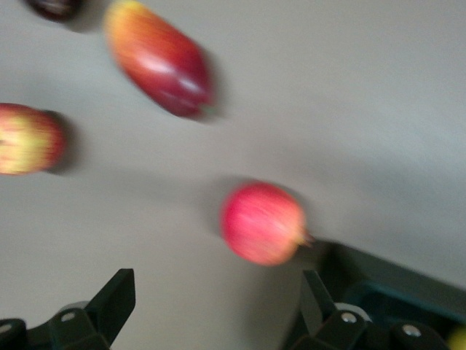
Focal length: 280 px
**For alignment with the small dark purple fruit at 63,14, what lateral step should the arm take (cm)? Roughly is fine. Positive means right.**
-15

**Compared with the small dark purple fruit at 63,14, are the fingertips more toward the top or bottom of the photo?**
Bottom.

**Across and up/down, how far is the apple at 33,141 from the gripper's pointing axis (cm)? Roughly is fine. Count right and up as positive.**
-18, 9

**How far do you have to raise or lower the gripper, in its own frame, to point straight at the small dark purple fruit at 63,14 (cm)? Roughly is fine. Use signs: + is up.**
21

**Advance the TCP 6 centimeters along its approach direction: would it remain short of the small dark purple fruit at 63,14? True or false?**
True.

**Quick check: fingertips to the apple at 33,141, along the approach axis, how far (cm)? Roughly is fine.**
11

